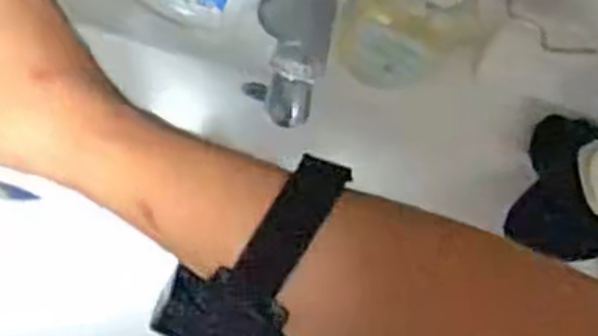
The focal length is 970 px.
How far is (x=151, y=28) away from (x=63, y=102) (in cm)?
38.2

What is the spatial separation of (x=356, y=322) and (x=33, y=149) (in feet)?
0.491

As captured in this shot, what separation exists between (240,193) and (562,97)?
0.459m

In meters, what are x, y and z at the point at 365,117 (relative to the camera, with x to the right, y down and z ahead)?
(0.062, -0.047, 0.912)

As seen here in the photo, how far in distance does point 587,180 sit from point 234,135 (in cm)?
28.6

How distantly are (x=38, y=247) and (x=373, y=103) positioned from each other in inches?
13.18

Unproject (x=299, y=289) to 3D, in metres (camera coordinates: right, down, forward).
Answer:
(0.000, 0.050, 0.401)

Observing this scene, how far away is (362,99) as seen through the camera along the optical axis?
0.911 meters

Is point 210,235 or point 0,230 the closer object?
point 210,235

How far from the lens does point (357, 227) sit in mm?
398

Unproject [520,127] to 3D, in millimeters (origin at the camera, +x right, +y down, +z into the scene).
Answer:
(176, -33, 786)

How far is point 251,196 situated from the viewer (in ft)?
1.250

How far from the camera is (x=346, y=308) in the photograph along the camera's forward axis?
39.8cm

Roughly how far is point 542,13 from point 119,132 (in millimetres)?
356

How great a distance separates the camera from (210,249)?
0.381 metres

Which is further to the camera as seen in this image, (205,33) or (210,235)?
(205,33)

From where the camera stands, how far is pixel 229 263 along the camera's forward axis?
38.0 centimetres

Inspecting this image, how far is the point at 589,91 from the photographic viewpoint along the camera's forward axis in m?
0.766

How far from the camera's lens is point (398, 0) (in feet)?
2.216

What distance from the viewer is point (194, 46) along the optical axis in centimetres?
76.6
